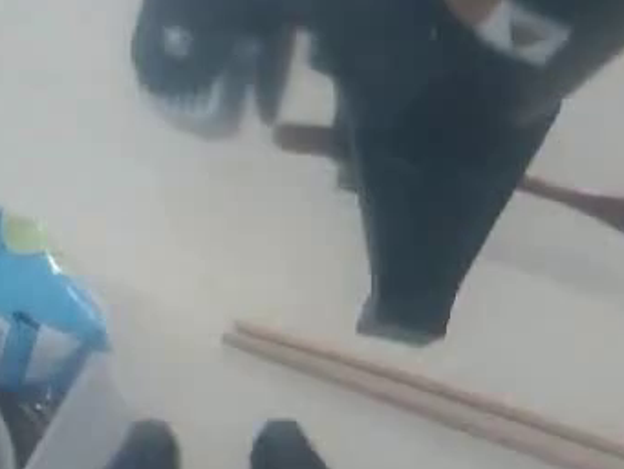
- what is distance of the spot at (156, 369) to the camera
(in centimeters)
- About 43.0 centimeters
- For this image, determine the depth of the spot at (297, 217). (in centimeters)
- About 46.8 centimeters
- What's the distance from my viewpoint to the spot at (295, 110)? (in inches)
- About 19.8 inches
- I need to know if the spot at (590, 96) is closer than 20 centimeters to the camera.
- Nope
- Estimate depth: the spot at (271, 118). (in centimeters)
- About 50.1 centimeters
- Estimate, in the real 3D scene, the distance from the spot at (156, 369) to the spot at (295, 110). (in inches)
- About 6.5 inches
